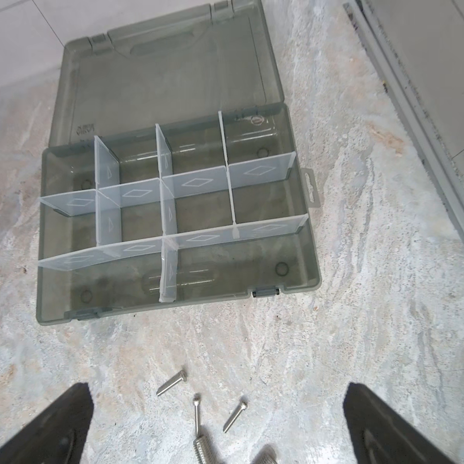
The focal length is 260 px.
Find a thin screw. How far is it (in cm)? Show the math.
Position in the image: (241, 408)
Edge pixels: (225, 432), (245, 401)
Span in pixels = √((245 - 225)² + (432 - 401)²) = 37 px
Physical span ≈ 3.7 cm
Distance = focal length · physical span / span in pixels = 260 · 3.7 / 37 = 26.0 cm
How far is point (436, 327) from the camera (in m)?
0.270
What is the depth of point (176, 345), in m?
0.298
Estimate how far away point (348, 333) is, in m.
0.279
